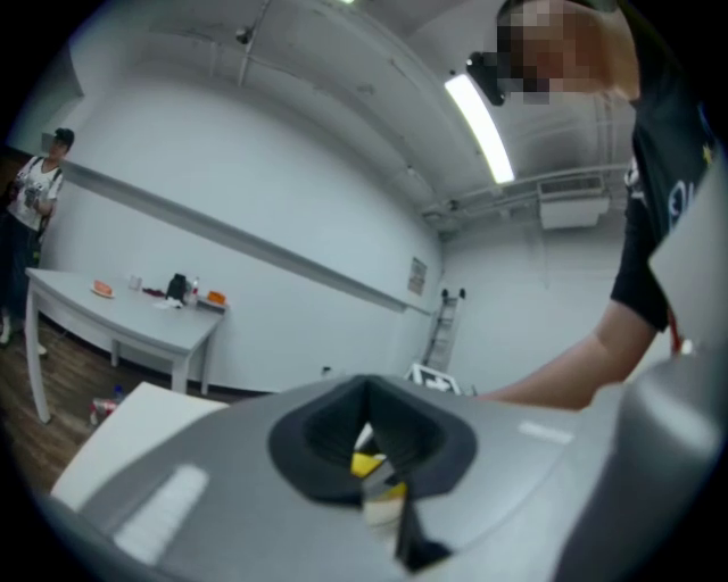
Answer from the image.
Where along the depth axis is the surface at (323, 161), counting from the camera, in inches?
Roughly 62.9 in

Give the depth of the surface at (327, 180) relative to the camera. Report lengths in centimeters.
Roughly 164.6 cm

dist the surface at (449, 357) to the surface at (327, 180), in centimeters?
Roughly 301.4 cm

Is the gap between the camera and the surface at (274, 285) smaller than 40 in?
No

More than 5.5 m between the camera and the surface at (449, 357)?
No

